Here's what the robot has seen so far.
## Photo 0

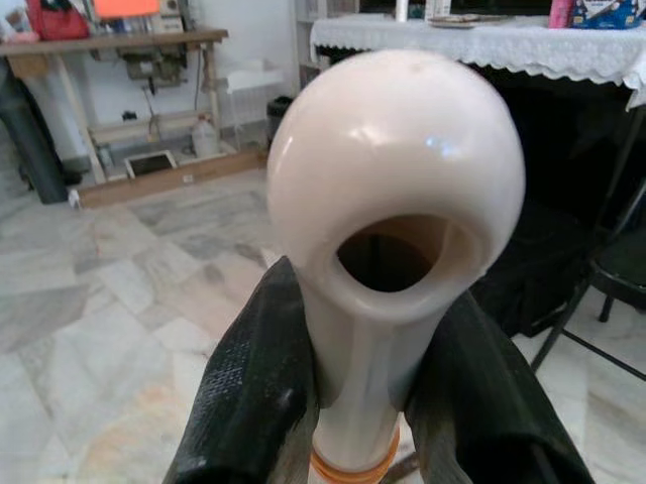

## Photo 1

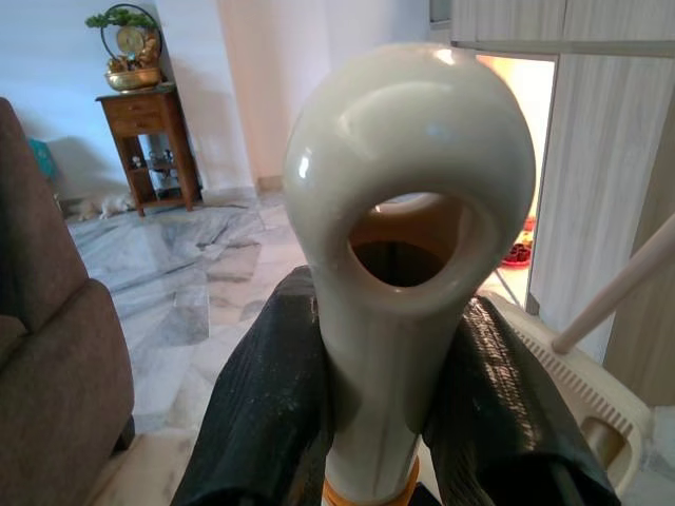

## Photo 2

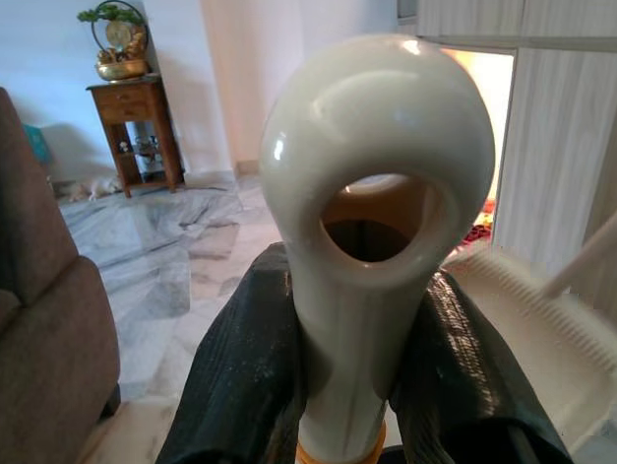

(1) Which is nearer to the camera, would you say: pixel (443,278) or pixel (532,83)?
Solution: Pixel (443,278)
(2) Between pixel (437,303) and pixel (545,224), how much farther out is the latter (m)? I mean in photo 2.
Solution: 0.904 meters
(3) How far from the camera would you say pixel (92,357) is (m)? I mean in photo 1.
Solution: 0.862 meters
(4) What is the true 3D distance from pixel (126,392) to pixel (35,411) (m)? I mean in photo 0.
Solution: 0.208 meters
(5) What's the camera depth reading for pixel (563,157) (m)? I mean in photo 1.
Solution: 1.064 meters
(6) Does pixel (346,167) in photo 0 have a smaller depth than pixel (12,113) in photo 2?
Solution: Yes
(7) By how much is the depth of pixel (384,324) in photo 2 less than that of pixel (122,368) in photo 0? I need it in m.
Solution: 1.031 meters
